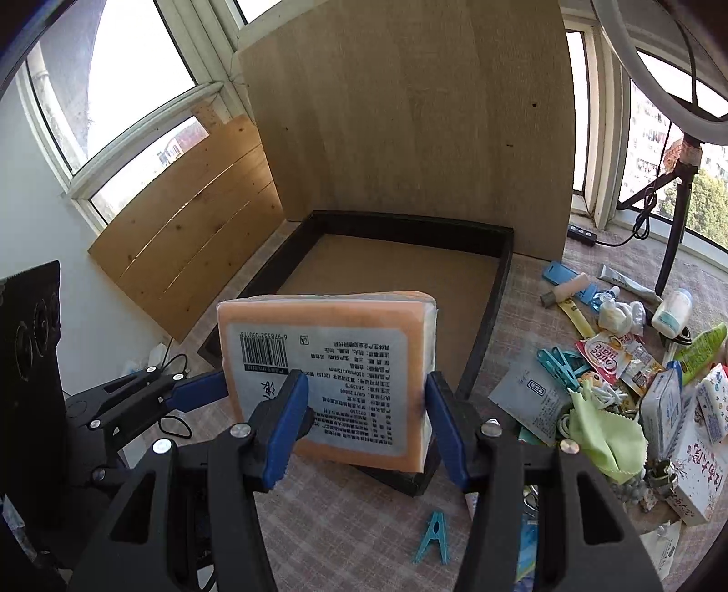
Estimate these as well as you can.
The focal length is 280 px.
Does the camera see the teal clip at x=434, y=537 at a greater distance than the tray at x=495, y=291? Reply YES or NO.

NO

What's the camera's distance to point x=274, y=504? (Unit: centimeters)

24.1 centimeters

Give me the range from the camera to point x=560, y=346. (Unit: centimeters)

25.4 centimeters

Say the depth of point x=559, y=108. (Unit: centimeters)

19.5 centimeters

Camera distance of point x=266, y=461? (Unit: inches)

2.6 inches

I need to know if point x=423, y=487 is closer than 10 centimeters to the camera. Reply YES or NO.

NO

